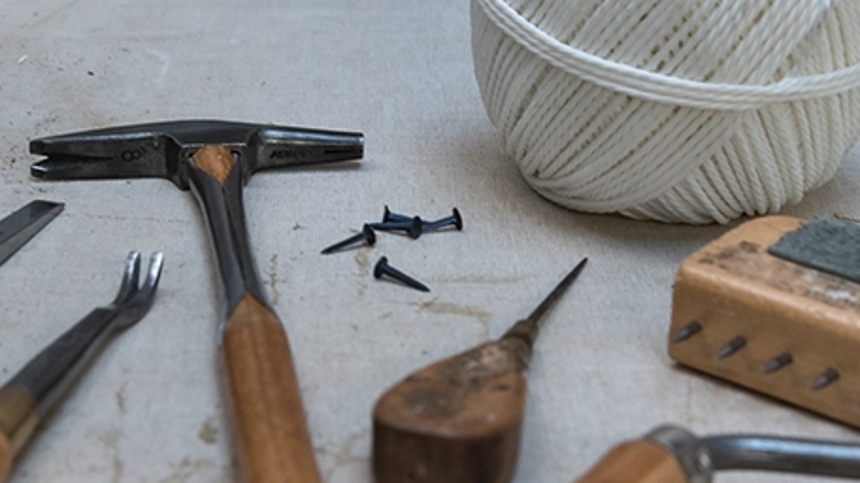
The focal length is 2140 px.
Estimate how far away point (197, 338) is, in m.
0.66
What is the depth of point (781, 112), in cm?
68.0
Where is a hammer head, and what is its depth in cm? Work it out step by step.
Location: (181, 144)
Opposite edges: (31, 151), (363, 140)
Span in the image = √((363 − 31)² + (151 − 140)²) = 332 px
Actual span ≈ 11.9 cm
Depth = focal length × actual span ÷ span in the image = 2140 × 11.9 ÷ 332 = 76.7 cm
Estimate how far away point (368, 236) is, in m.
0.72
